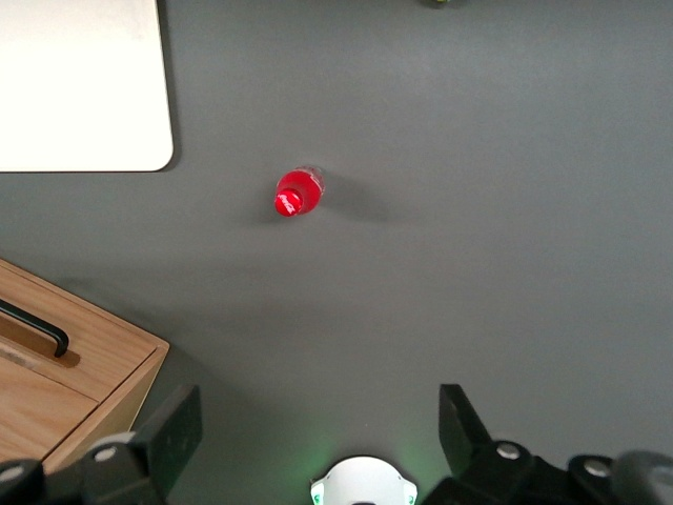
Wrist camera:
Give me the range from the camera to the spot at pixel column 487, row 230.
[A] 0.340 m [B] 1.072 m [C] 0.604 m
C

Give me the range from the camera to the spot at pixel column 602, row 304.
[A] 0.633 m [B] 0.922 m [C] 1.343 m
A

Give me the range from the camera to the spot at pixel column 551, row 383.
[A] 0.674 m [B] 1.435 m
A

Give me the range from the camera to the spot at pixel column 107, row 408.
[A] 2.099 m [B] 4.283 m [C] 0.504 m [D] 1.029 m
C

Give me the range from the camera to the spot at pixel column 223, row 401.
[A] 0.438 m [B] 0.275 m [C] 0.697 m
C

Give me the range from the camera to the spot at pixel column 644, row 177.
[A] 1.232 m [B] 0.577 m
B

